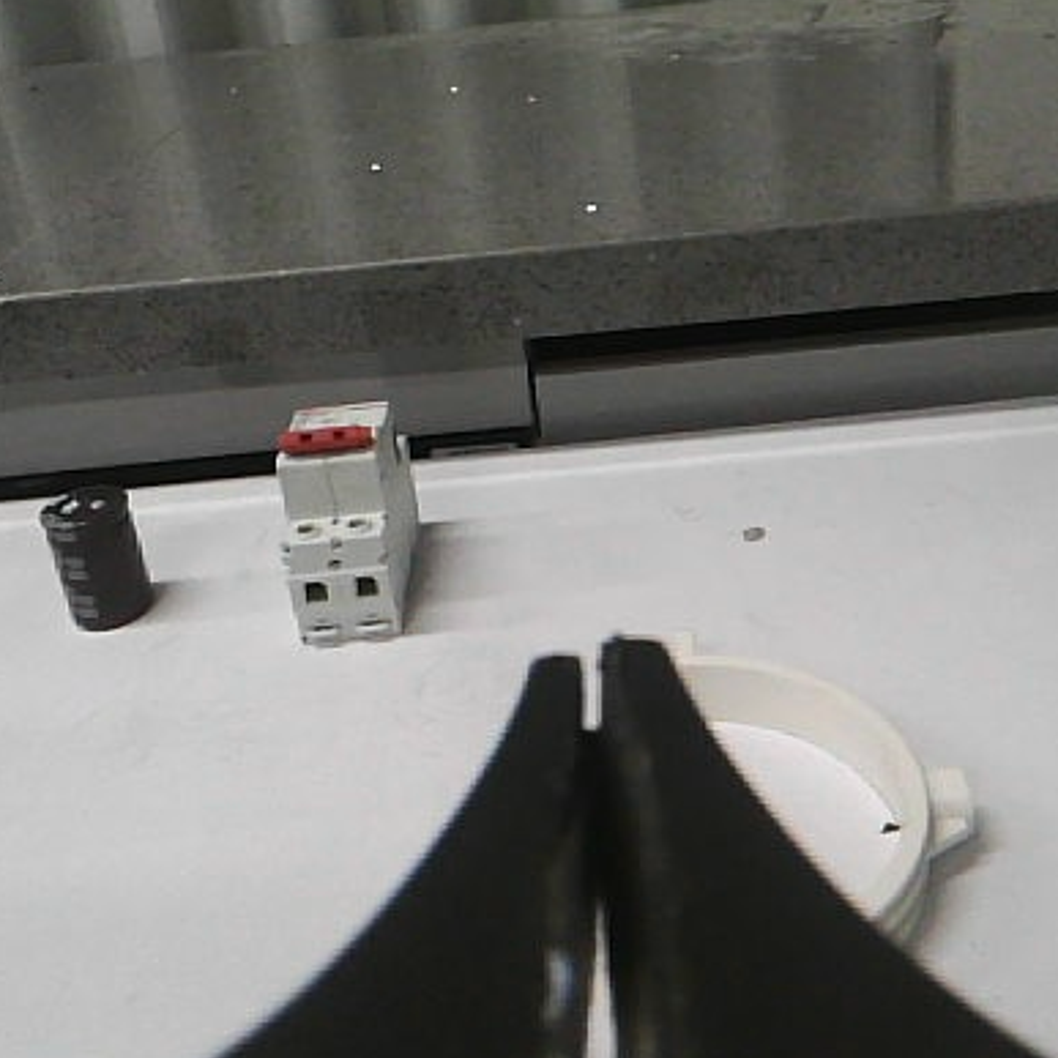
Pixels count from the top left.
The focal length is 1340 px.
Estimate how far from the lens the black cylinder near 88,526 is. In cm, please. 48.4 cm.
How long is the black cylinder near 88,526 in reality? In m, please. 0.051 m.
